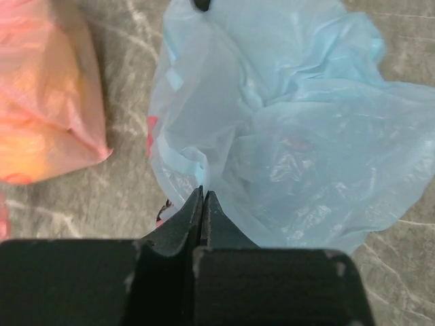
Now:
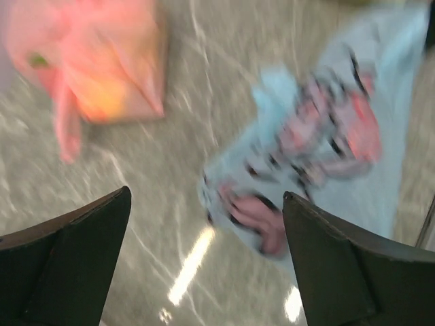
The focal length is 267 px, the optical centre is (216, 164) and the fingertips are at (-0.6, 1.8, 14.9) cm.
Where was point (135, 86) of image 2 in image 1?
[57, 130]
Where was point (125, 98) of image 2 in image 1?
[49, 153]
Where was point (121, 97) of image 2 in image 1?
[41, 153]
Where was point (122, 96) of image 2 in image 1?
[41, 152]
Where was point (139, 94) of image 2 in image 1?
[69, 137]
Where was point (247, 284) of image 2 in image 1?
out of view
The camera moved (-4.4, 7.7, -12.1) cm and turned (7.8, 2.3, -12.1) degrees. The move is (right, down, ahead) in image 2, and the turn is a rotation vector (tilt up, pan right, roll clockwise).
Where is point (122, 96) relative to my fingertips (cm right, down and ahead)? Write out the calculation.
In image 1: (41, 152)
Lens distortion: small
Without the rotation = (41, 152) rotated by (-7.8, -2.3, 12.1) degrees = (29, 150)
Parallax in x = 29 - 122 = -93 px
Pixels from centre = 29 - 216 = -187 px
Depth = (focal length * move right - pixels from centre * move ahead) / parallax = (267 * (-4.4) - (-187) * (-12.1)) / (-93) = (-1174.8 - 2262.7) / (-93) = -3437.5 / (-93) = 37.0 cm
Right of the camera ≈ -13.2 cm
Down from the camera ≈ -9.5 cm
Offset = (right, down, depth) - fingertips = (-13.2, -9.5, 37.0) - (-0.6, 1.8, 14.9) = (-12.6, -11.3, 22.1) cm
Between the fingers? no
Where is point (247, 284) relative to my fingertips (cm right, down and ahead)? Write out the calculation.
In image 1: out of view, so can't triangulate
Estimated depth ≈ 35.7 cm
Right of the camera ≈ 4.1 cm
Down from the camera ≈ 16.2 cm
Offset = (right, down, depth) - fingertips = (4.1, 16.2, 35.7) - (-0.6, 1.8, 14.9) = (4.7, 14.4, 20.8) cm
Between the fingers? no
